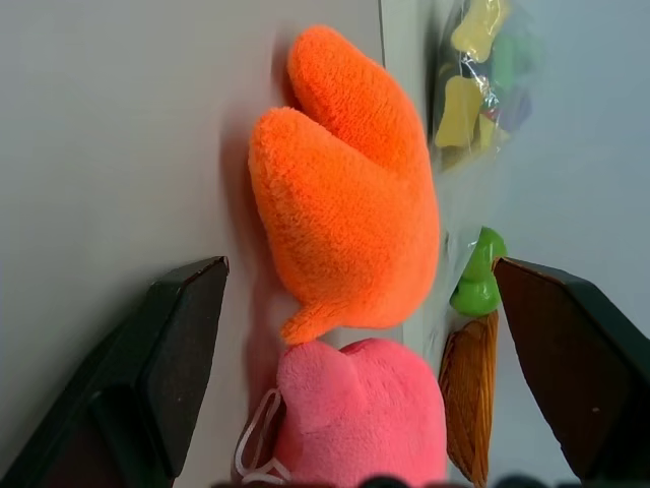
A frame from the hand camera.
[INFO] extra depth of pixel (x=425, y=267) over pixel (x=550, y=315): 6.4 centimeters
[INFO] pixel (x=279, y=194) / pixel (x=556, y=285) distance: 6.6 centimeters
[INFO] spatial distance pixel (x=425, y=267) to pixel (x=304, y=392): 6.0 centimeters
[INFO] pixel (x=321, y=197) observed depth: 10.5 centimeters
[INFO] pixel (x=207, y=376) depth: 8.4 centimeters
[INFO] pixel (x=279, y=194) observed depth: 10.4 centimeters
